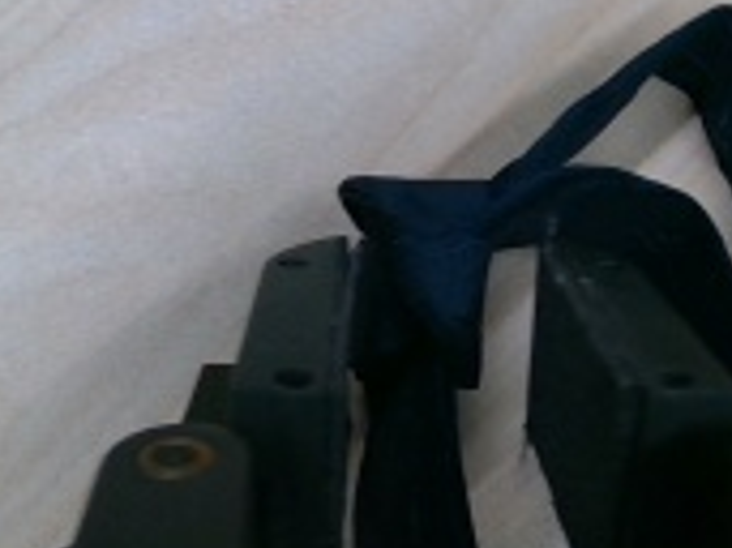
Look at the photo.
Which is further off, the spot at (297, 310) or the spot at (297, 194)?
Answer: spot at (297, 194)
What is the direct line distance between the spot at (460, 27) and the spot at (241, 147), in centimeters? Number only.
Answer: 3.3
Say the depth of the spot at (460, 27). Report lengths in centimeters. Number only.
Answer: 12.5
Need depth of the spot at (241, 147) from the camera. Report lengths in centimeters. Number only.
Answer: 12.3
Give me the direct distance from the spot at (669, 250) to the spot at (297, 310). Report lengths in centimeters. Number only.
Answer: 4.4
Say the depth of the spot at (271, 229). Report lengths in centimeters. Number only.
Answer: 12.1
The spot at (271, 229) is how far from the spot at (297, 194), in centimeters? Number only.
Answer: 0.6
